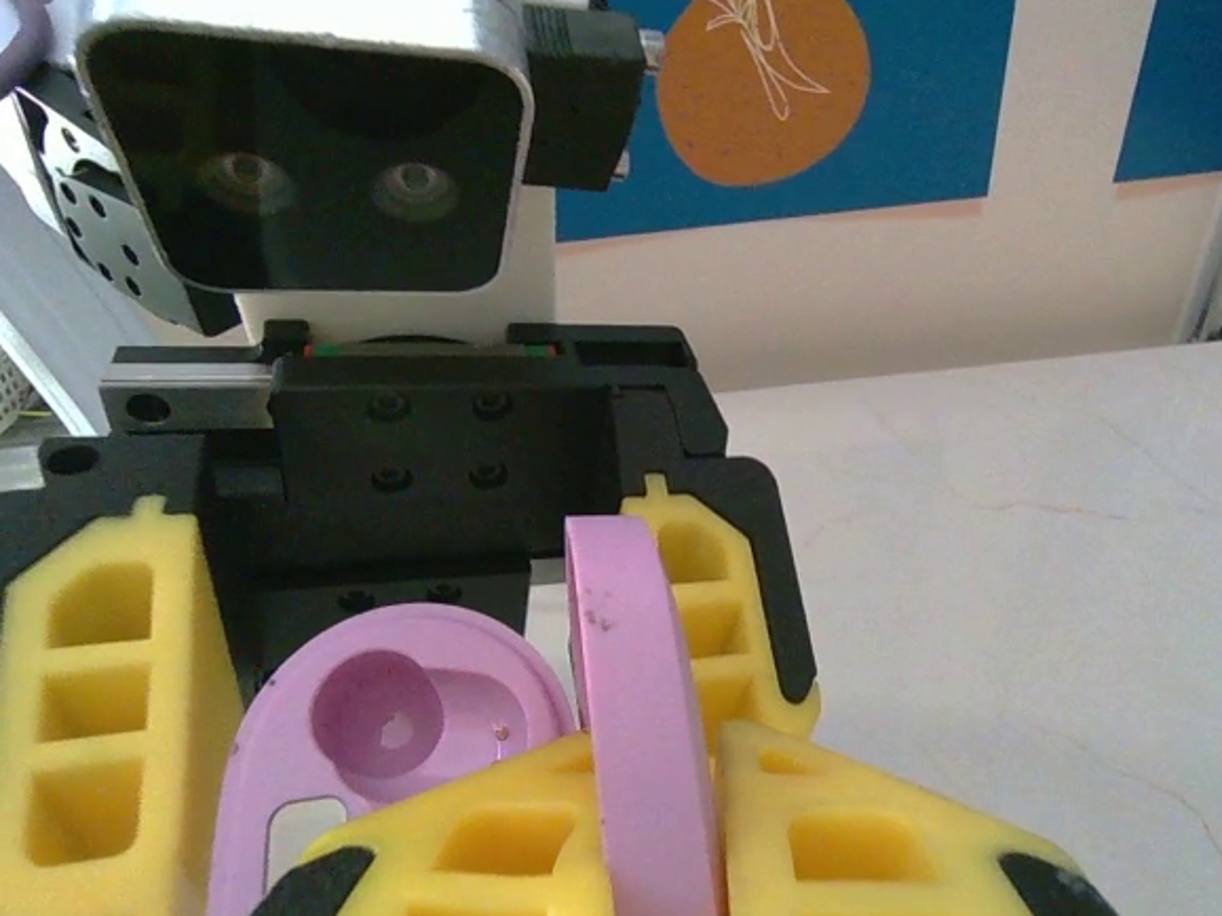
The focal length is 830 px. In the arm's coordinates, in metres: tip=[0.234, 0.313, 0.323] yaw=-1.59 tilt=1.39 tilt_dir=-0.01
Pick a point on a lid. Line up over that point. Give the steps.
Lid: pixel (642, 737)
Going straight down, the gripper lands at: (683, 758)
Error right in the image ≈ -0.002 m
Error up in the image ≈ -0.016 m, ignoring height (the point only appears above the landing spot because of the viewpoint)
Image right, in the arm's axes = (cos(yaw), sin(yaw)) = (cos(-1.59), sin(-1.59)) = (-0.019, -1.000)
Image up, in the arm's axes = (-sin(yaw), cos(yaw)) = (1.000, -0.019)
Move = error right · image right + error up · image up = -0.002 · (-0.019, -1.000) + (-0.016) · (1.000, -0.019) = (-0.016, 0.002) m
Target = tip + move = (0.234, 0.313) + (-0.016, 0.002) = (0.218, 0.315) m
Length of the move = √((-0.016)² + 0.002²) = 0.016 m
Lined up already (within 0.02 m)? 0.016 < 0.02, so yes
